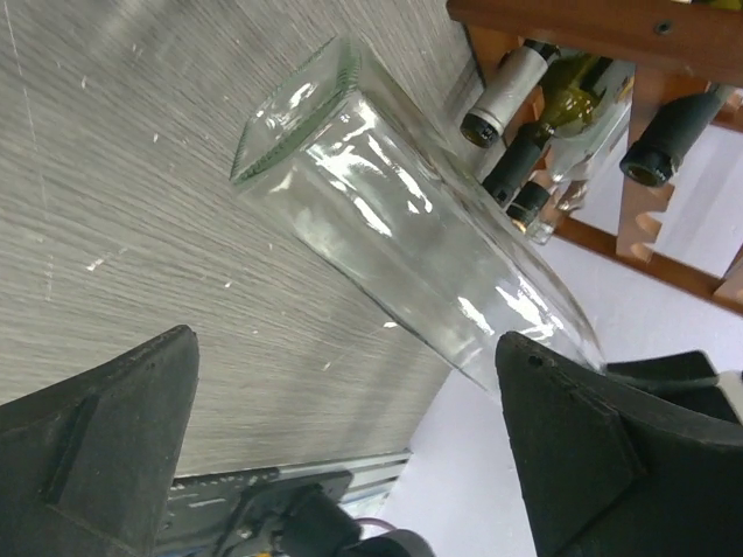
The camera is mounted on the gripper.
How far is the rack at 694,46 from the end of the gripper fingers? Use centimeters. Answer in a sentence. From the end effector fingertips to the rack it is 23.7cm.
Say whether the bottle at 526,61 is left of the gripper. True or false? False
If the end effector travels 11cm straight along where it's pointed, does it stop short of the bottle at 526,61? True or false? True
